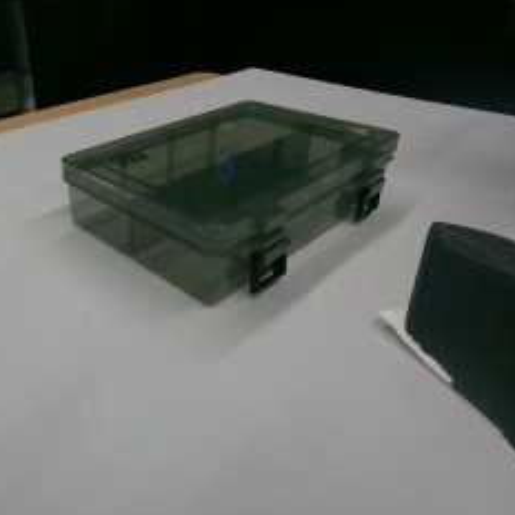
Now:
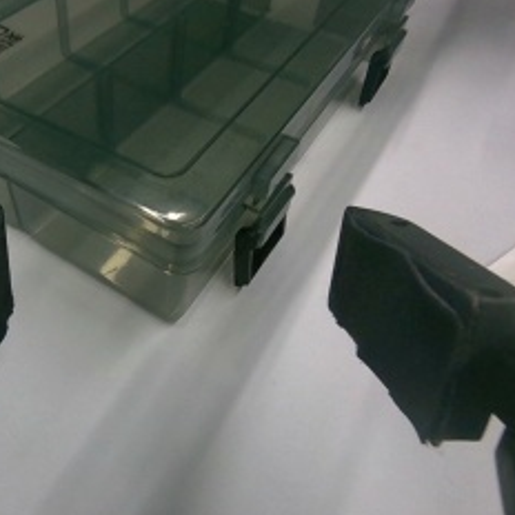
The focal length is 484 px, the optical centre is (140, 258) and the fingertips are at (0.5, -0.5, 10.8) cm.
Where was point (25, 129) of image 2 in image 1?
[146, 191]
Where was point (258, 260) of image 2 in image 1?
[266, 283]
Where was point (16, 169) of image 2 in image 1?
[138, 210]
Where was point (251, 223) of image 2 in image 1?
[259, 249]
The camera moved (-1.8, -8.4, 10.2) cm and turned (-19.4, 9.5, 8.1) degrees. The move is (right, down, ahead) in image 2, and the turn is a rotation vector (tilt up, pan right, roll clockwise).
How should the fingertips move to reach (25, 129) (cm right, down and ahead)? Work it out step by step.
Match in image 1: (146, 191)
Lens distortion: small
Corrected for the turn = (146, 191) rotated by (19.4, -9.5, -8.1) degrees = (37, 12)
Shift in y = 12 - 129 = -117 px
Pixels from centre = 12 - 258 = -246 px
Depth = (focal length · move down - pixels from centre · move ahead) / shift = (484 · (-8.4) - (-246) · 10.2) / (-117) = (-4065.6 - (-2509.2)) / (-117) = -1556.4 / (-117) = 13.3 cm
Right of the camera = (x - centre x) · depth / focal length = (25 - 140) · 13.3 / 484 = -3.2 cm
Down from the camera = (y - centre y) · depth / focal length = (129 - 258) · 13.3 / 484 = -3.5 cm
Offset = (right, down, depth) - fingertips = (-3.2, -3.5, 13.3) - (0.5, -0.5, 10.8) = (-3.7, -3.0, 2.5) cm
Between the fingers? no
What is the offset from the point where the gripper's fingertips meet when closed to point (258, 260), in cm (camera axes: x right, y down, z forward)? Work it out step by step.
Match in image 1: (266, 283)
Lens distortion: small
Corrected for the turn = (266, 283) rotated by (19.4, -9.5, -8.1) degrees = (177, 104)
Shift in y = 104 - 260 = -156 px
Pixels from centre = 104 - 258 = -154 px
Depth = (focal length · move down - pixels from centre · move ahead) / shift = (484 · (-8.4) - (-154) · 10.2) / (-156) = (-4065.6 - (-1570.8)) / (-156) = -2494.8 / (-156) = 16.0 cm
Right of the camera = (x - centre x) · depth / focal length = (258 - 140) · 16.0 / 484 = 3.9 cm
Down from the camera = (y - centre y) · depth / focal length = (260 - 258) · 16.0 / 484 = 0.1 cm
Offset = (right, down, depth) - fingertips = (3.9, 0.1, 16.0) - (0.5, -0.5, 10.8) = (3.4, 0.6, 5.2) cm
Between the fingers? no
